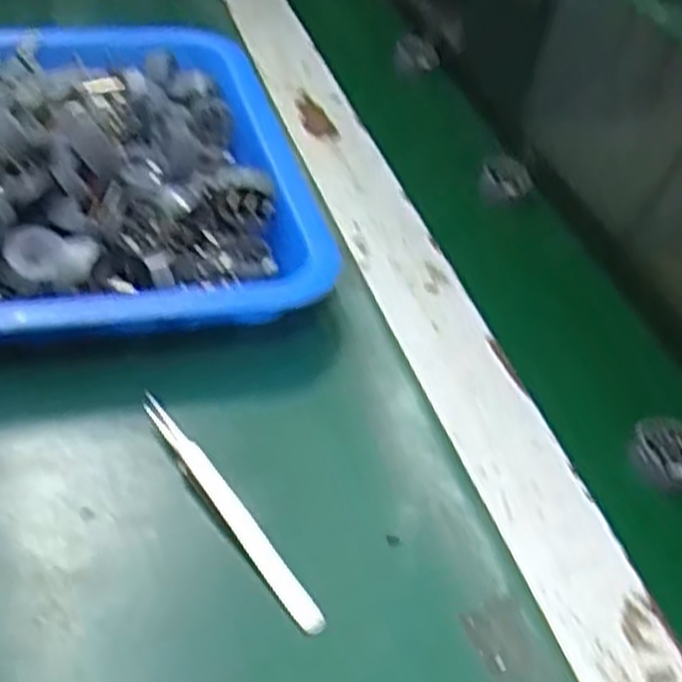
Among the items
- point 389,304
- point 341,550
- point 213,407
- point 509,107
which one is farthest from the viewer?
point 509,107

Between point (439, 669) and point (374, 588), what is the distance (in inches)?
1.48

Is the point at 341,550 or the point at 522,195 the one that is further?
the point at 522,195

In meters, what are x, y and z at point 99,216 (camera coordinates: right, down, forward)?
(-0.108, -0.056, 0.406)

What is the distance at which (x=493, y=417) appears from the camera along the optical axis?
401mm

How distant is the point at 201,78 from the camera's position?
53.5cm

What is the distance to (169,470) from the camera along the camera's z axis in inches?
13.85

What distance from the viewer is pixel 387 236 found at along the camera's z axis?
48.7 cm

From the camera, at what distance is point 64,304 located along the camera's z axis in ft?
1.22

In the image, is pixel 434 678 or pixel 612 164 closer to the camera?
pixel 434 678

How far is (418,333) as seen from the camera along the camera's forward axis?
1.413 ft

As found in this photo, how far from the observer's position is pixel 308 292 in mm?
399

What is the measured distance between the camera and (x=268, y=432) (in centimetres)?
37.3

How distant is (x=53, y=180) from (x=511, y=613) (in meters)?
0.26

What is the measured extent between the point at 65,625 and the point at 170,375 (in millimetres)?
125

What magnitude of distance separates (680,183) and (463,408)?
1.19m

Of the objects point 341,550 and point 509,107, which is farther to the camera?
point 509,107

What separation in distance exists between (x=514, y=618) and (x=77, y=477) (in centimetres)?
16.7

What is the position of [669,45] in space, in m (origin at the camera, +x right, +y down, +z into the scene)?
(0.431, -0.390, 1.271)

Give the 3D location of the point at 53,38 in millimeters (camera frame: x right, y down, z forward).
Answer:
(-173, -182, 548)

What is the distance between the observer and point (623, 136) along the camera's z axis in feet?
4.56

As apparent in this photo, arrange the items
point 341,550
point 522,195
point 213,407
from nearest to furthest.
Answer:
1. point 341,550
2. point 213,407
3. point 522,195

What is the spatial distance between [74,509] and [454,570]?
0.14 m
